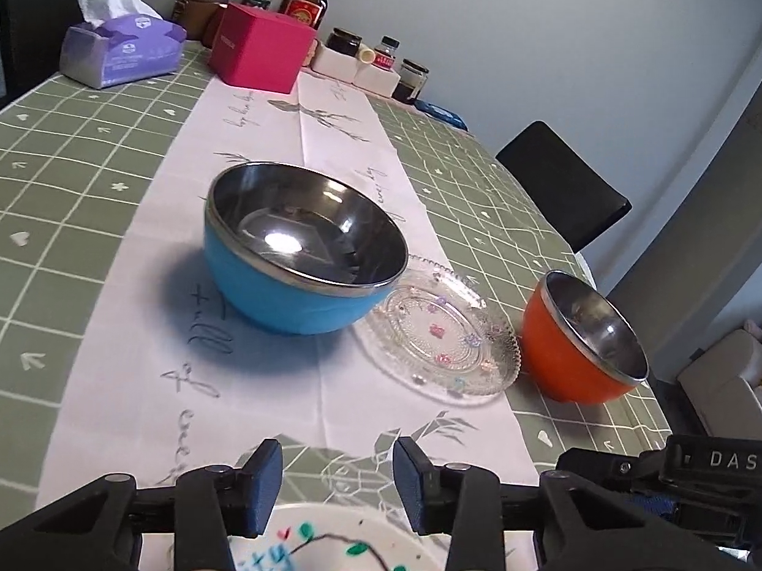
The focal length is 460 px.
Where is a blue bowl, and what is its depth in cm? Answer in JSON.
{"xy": [301, 250], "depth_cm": 28.8}
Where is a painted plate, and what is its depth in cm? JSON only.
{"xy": [307, 537], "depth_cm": 18.5}
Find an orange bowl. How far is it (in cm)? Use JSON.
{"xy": [583, 355], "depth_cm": 30.4}
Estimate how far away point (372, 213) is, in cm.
30.6
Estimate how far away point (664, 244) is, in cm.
216.9
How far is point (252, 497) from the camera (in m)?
0.095
